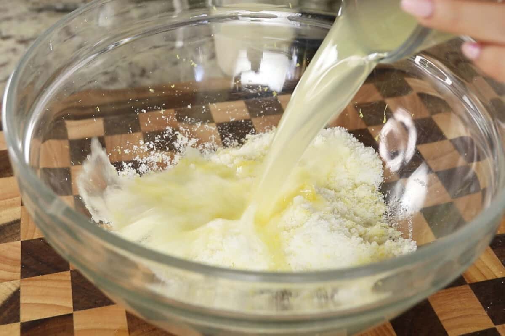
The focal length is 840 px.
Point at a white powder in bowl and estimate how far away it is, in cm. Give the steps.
Pixel: (224, 210)
Opposite edges: (83, 198), (413, 243)
Apparent size = sqrt((413 - 83)^2 + (243 - 198)^2) = 333 px
True size: about 16.5 cm
Depth = focal length * true size / apparent size = 840 * 16.5 / 333 = 41.6 cm
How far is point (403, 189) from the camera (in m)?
0.430
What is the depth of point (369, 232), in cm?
40.3
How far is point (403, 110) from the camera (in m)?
0.447
